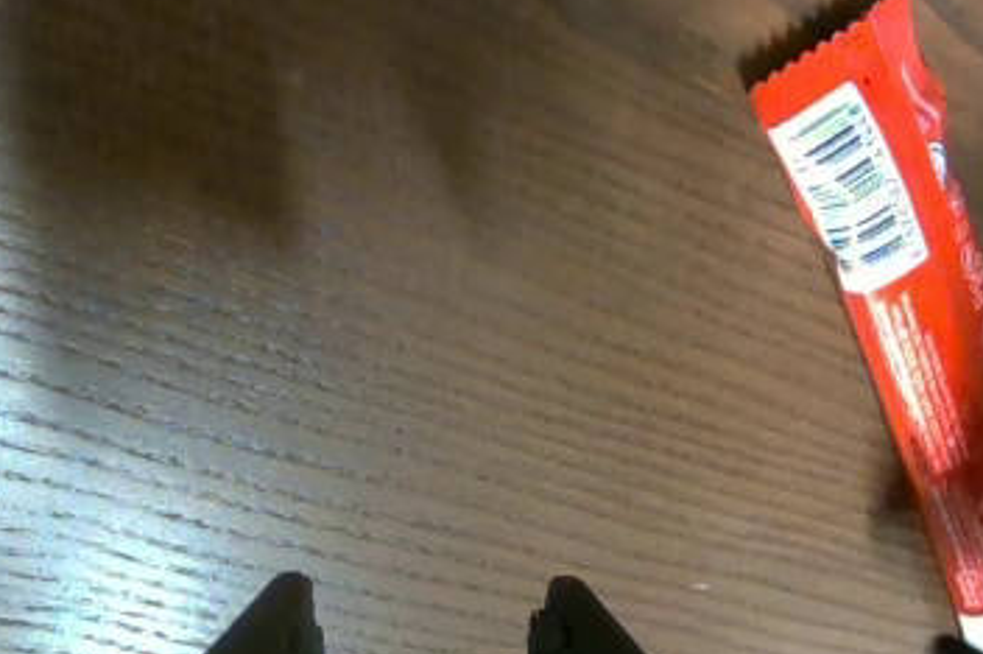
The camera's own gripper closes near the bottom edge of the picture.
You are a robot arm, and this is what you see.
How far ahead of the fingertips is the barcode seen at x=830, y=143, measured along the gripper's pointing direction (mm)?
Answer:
73 mm.
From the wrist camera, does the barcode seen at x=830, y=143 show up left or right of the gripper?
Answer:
Right!
